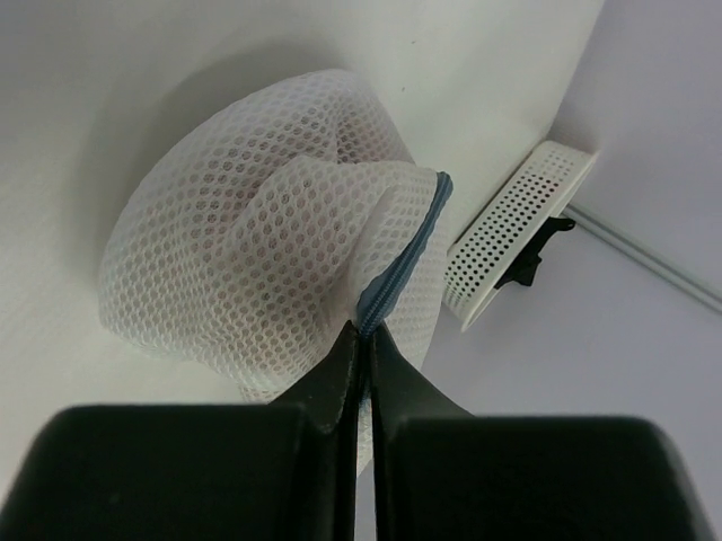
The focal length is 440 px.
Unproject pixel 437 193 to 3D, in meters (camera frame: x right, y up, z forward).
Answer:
(0.026, 0.029, 0.164)

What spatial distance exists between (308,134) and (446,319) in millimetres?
741

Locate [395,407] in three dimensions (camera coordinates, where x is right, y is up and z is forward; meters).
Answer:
(0.005, -0.024, 0.078)

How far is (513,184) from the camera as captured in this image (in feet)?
2.24

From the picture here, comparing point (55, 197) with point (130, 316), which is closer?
point (55, 197)

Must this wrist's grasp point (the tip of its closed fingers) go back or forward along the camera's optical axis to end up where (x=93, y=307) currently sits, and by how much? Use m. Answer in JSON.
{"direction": "forward", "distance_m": 0.029}

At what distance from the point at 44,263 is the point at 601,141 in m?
0.76

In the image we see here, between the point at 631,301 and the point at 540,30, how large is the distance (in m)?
0.62

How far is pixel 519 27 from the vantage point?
1.169ft

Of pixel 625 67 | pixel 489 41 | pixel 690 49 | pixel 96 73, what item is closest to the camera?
pixel 96 73

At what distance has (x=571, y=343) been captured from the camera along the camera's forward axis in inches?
32.57

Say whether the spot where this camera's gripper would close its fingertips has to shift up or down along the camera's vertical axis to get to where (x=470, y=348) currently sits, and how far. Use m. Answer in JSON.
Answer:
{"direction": "down", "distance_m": 0.126}

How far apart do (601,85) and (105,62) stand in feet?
2.19

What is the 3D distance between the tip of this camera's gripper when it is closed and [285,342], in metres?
0.03

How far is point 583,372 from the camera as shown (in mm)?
807

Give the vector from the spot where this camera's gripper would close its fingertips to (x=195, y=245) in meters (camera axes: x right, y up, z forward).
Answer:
(-0.057, 0.028, 0.001)

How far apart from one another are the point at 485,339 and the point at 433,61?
0.65 meters

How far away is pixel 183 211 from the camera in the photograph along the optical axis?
148mm

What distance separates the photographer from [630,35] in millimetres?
536

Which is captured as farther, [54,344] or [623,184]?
[623,184]

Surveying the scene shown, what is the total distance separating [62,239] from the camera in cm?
14.9

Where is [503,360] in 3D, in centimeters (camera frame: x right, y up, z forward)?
(25.6, -16.4, 82.9)

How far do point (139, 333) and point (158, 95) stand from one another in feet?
0.28

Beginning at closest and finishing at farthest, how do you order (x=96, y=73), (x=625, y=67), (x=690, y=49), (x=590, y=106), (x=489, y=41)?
(x=96, y=73)
(x=489, y=41)
(x=690, y=49)
(x=625, y=67)
(x=590, y=106)

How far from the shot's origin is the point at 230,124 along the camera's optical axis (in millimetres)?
150

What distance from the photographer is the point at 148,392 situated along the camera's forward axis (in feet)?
0.83

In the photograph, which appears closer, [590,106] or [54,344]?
[54,344]
